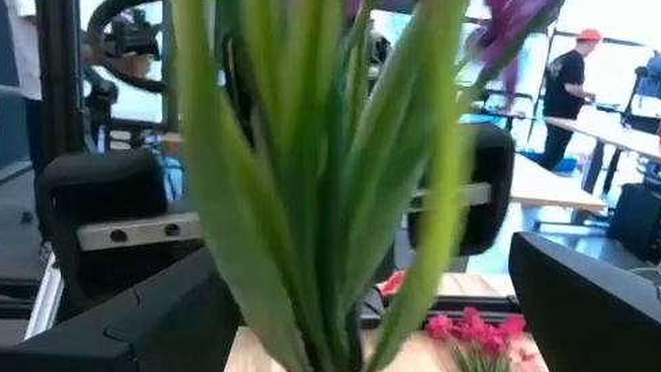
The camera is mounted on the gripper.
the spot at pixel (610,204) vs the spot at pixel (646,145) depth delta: 74.1 centimeters.
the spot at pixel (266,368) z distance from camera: 57.3 centimeters.
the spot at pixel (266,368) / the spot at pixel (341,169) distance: 54.8 centimeters.
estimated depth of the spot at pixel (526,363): 63.0 centimeters.
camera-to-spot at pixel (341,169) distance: 8.7 centimeters.
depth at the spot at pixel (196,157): 7.9 centimeters.
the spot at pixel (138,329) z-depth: 6.2 centimeters.
